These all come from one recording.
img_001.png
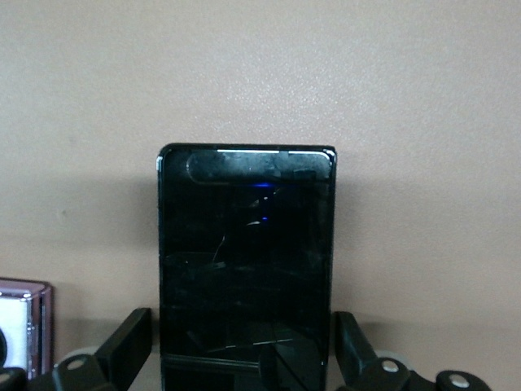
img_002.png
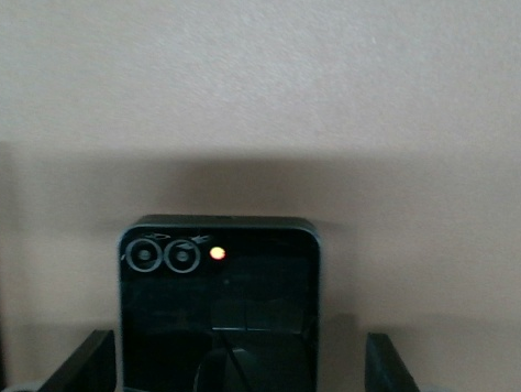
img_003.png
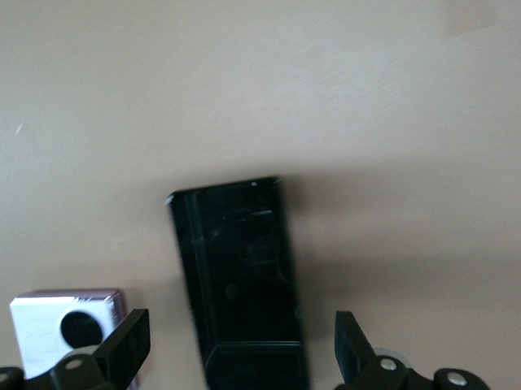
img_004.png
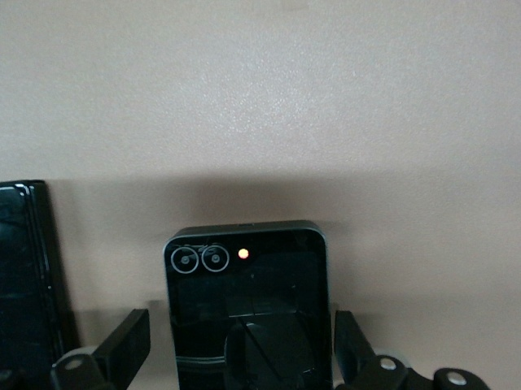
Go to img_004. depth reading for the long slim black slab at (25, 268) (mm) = 140
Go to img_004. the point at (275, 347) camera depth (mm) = 138
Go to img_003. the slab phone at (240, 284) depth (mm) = 197
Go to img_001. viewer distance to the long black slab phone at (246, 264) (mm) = 125
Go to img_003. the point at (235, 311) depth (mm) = 200
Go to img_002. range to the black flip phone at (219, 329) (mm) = 149
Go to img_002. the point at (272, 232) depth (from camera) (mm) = 143
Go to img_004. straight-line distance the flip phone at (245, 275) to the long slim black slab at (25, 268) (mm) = 99
